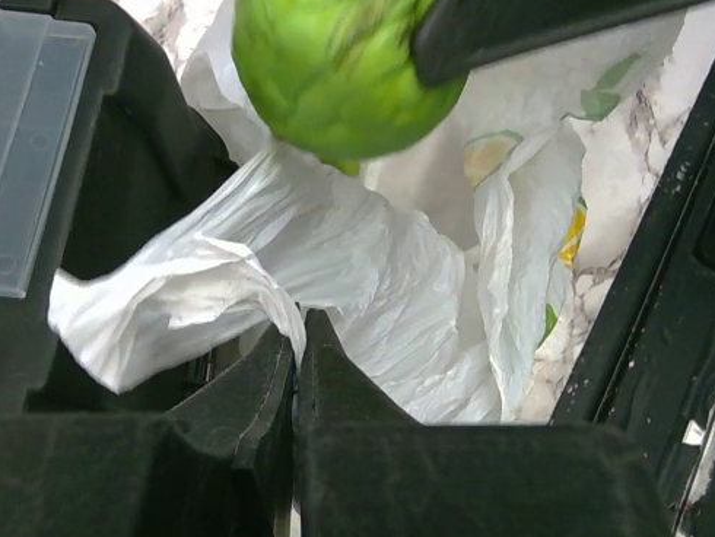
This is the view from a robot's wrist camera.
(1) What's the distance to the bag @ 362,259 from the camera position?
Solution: Roughly 22.1cm from the viewpoint.
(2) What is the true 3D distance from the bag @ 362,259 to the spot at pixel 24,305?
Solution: About 11.7cm apart.
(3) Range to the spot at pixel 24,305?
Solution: Approximately 16.3cm.
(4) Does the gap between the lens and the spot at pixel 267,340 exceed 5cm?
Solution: yep
